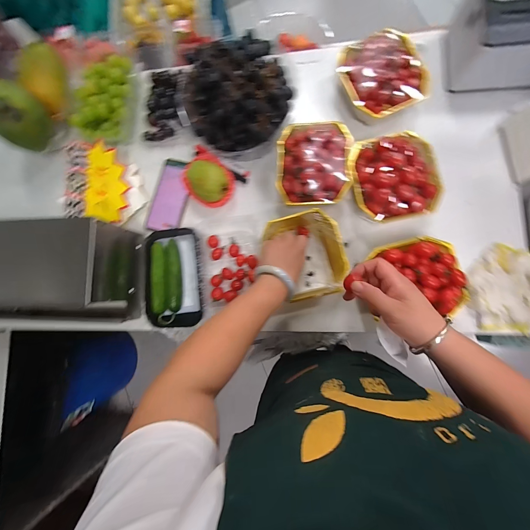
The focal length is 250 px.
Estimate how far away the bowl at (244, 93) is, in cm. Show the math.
Edges: (249, 32), (249, 152)
Real size parallel to the image plane ≈ 23.2 cm
Apparent size = 152 − 32 = 120 px
Depth = focal length × real size ÷ apparent size = 250 × 23.2 ÷ 120 = 48.3 cm
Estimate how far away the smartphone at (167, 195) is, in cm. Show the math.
Edges: (181, 161), (160, 230)
Real size parallel to the image plane ≈ 15.7 cm
Apparent size = √((181 − 160)² + (230 − 161)²) = 72 px
Depth = focal length × real size ÷ apparent size = 250 × 15.7 ÷ 72 = 54.5 cm
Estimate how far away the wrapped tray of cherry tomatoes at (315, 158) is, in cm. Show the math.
Edges: (316, 122), (316, 204)
Real size parallel to the image plane ≈ 15.9 cm
Apparent size = 204 − 122 = 82 px
Depth = focal length × real size ÷ apparent size = 250 × 15.9 ÷ 82 = 48.5 cm
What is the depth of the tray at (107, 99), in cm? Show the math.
Edges: (113, 54), (113, 145)
Real size parallel to the image plane ≈ 20.4 cm
Apparent size = 145 − 54 = 91 px
Depth = focal length × real size ÷ apparent size = 250 × 20.4 ÷ 91 = 56.0 cm
